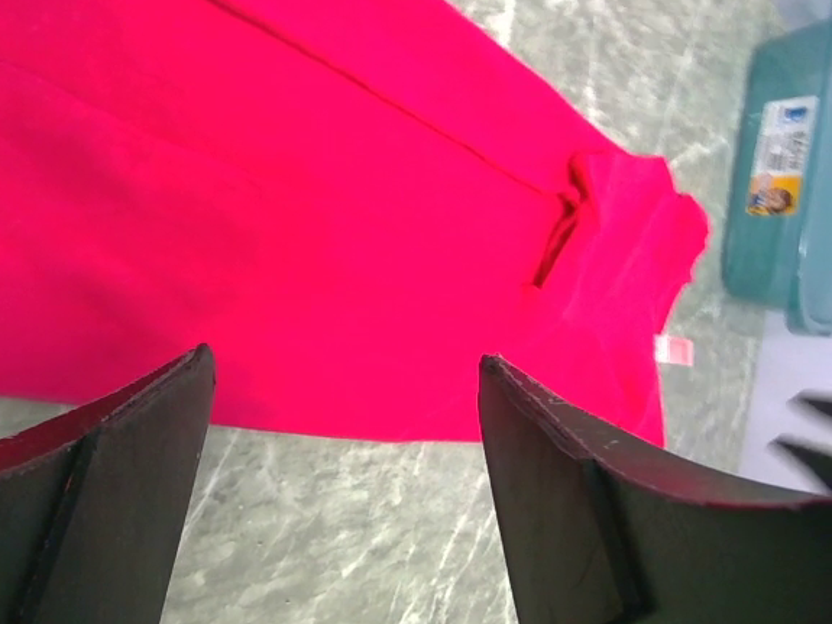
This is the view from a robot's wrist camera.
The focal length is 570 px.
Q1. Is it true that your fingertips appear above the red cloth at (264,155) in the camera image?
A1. No

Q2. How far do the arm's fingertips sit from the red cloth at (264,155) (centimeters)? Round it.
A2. Around 16 cm

